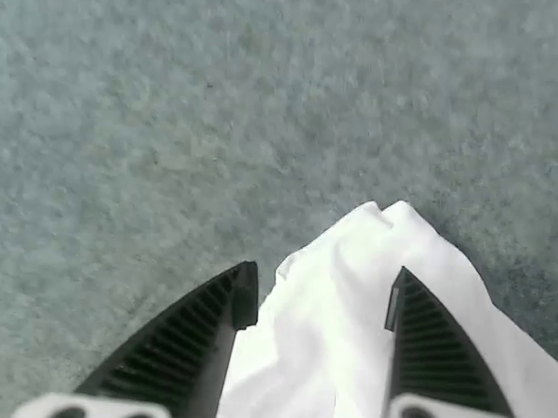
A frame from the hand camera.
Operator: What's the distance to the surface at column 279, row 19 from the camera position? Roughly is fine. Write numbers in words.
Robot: twenty-seven centimetres
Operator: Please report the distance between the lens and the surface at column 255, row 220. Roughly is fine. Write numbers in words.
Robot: twenty-four centimetres
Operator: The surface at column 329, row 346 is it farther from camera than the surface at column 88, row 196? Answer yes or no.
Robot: no
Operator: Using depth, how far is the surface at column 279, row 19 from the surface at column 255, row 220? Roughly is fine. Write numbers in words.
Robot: thirteen centimetres
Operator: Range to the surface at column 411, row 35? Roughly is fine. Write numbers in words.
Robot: twenty-five centimetres
